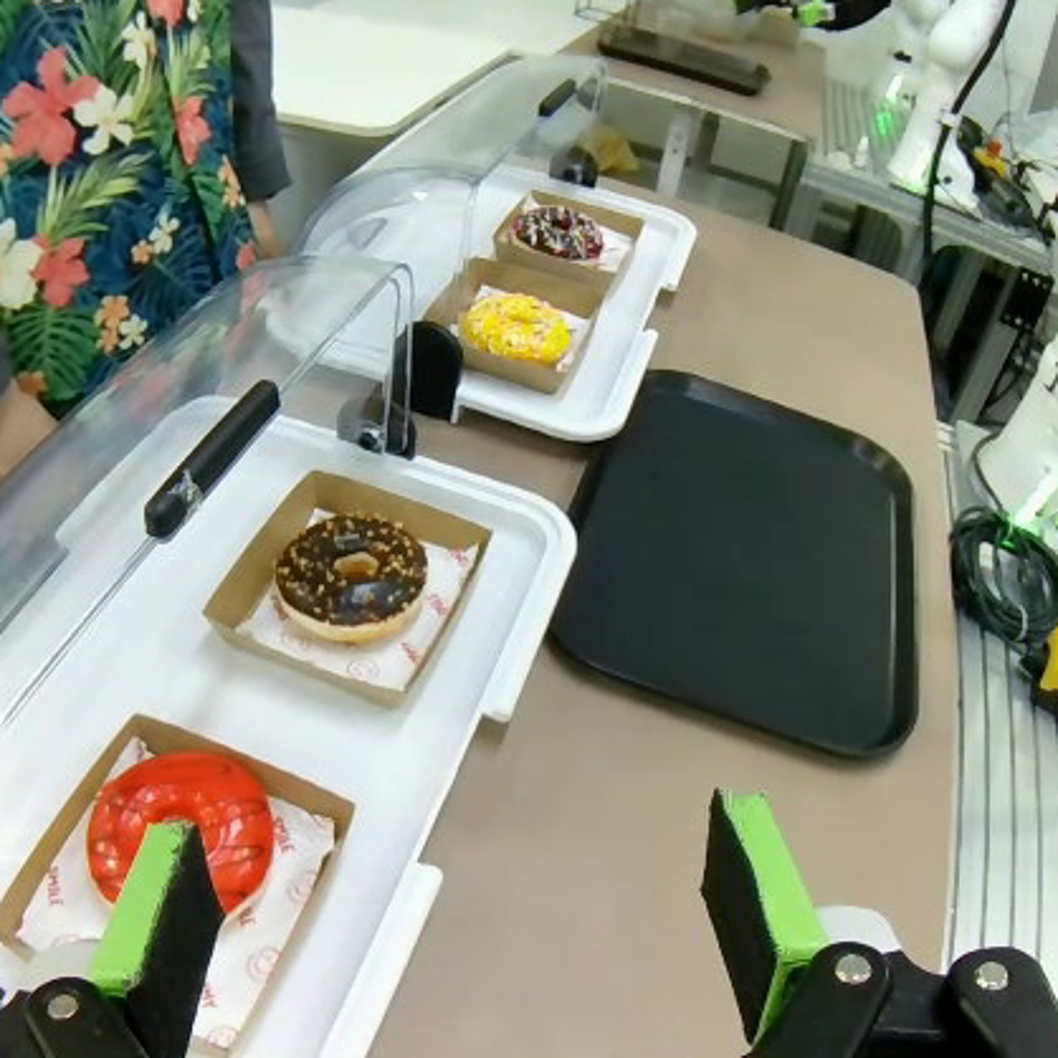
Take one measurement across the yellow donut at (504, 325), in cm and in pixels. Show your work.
True size ≈ 8.9 cm
Opposite edges: (464, 317), (569, 335)
Size in the image = √((569 − 464)² + (335 − 317)²) = 107 px
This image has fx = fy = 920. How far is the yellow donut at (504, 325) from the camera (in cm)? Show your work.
Depth = focal length × true size ÷ size in the image = 920 × 8.9 ÷ 107 = 76.5 cm
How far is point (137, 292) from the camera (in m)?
0.68
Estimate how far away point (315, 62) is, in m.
1.30
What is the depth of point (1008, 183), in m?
1.29
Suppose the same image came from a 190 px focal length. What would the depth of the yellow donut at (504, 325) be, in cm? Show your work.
Depth = focal length × true size ÷ size in the image = 190 × 8.9 ÷ 107 = 15.8 cm
